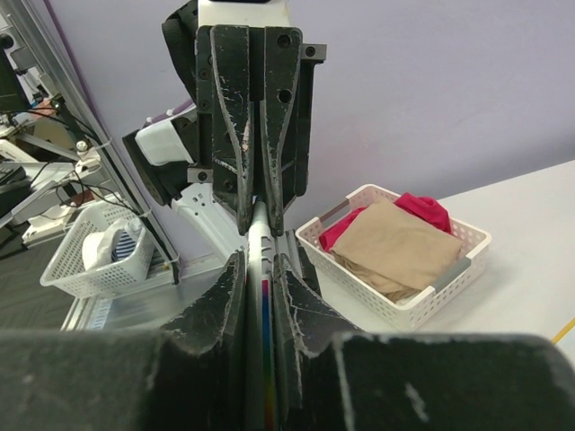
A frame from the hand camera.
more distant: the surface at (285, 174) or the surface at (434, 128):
The surface at (434, 128)
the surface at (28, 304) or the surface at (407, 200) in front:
The surface at (407, 200)
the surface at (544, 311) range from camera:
60 centimetres
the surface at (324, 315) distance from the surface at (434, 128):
84 centimetres
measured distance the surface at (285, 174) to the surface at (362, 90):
60 centimetres
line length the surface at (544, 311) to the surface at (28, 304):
299 centimetres
